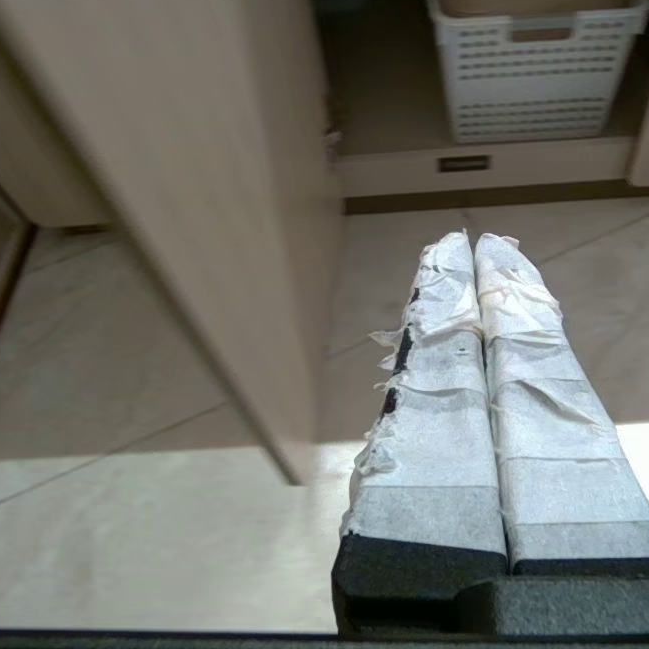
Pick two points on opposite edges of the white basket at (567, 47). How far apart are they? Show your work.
Actual size: about 23.7 cm
Edge pixels: (442, 71), (636, 35)
Size in the image = sqrt((636 - 442)^2 + (71 - 35)^2) = 197 px
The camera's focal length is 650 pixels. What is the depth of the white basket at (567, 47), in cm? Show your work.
Depth = focal length * actual size / size in the image = 650 * 23.7 / 197 = 78.2 cm
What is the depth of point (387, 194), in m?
0.91
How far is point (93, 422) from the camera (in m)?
0.79
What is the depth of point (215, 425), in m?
0.78
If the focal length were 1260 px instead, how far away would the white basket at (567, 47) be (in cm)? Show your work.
Depth = focal length * actual size / size in the image = 1260 * 23.7 / 197 = 151.6 cm
